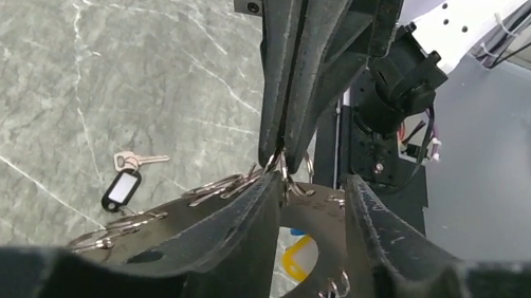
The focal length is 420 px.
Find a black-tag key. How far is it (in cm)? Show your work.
Position in the image: (121, 191)
Edge pixels: (108, 210), (135, 170)
Size in pixels = √((135 − 108)² + (210 − 170)²) = 48 px
Physical size ≈ 4.6 cm
Depth = focal length × physical size / size in pixels = 420 × 4.6 / 48 = 40.2 cm
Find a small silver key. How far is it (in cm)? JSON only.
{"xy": [125, 157], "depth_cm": 41.9}
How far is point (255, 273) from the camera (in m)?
0.097
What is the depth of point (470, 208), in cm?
56.0
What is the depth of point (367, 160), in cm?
53.2
